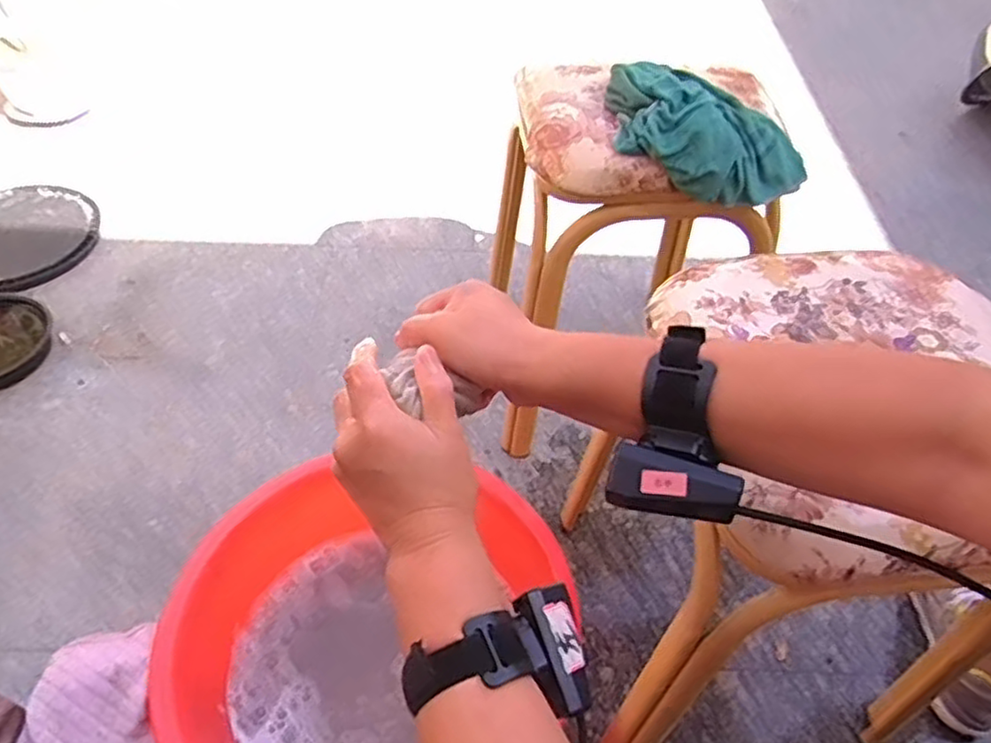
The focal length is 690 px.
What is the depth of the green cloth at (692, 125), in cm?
75.7
